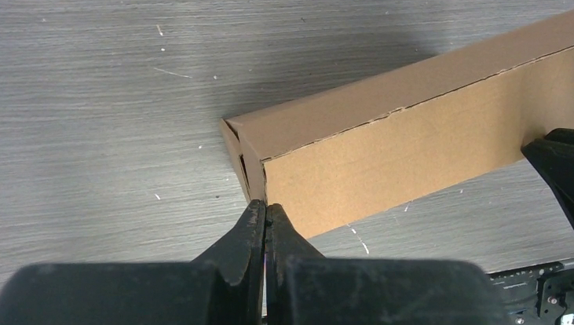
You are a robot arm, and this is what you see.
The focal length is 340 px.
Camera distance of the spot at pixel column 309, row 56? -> 0.360 metres
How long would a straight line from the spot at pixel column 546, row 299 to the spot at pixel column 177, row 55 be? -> 0.605 metres
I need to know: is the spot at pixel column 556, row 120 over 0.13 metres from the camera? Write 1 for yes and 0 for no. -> 1
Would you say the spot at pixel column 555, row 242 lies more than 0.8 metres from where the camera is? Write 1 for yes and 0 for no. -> 0
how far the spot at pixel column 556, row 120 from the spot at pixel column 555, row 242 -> 0.376 metres
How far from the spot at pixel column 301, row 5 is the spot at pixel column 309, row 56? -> 0.050 metres
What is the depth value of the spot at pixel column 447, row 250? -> 0.460 metres
